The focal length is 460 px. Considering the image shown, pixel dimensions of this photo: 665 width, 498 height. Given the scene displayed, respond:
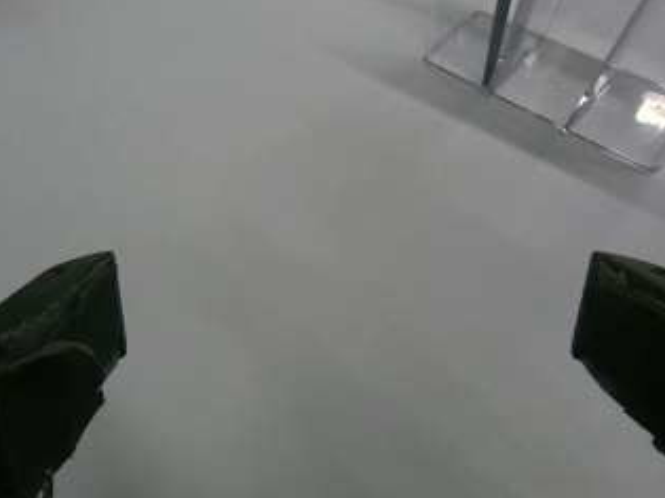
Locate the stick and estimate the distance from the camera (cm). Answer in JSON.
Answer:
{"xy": [497, 34], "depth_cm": 21.4}

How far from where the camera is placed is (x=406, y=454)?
16.2 centimetres

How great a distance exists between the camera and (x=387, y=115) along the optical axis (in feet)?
0.78

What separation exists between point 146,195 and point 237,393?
0.11 metres

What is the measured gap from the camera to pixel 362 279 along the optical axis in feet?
0.64

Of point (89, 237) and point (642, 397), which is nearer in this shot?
point (642, 397)

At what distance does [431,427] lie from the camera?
16.6 centimetres

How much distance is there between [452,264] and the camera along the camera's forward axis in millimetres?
197

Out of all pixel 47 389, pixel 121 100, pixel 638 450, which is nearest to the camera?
pixel 47 389

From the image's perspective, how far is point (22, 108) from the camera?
249 millimetres

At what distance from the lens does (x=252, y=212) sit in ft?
0.69

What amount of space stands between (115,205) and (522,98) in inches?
8.29

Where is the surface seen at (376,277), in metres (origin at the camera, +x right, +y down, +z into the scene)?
(0.018, 0.012, 0.194)

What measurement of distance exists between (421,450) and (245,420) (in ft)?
0.21

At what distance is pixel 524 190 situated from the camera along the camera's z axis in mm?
215

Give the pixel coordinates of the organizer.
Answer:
[585,66]

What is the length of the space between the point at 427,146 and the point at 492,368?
109 mm

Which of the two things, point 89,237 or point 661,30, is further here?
point 89,237

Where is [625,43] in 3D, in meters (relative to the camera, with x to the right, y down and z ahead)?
(0.114, -0.081, 0.186)
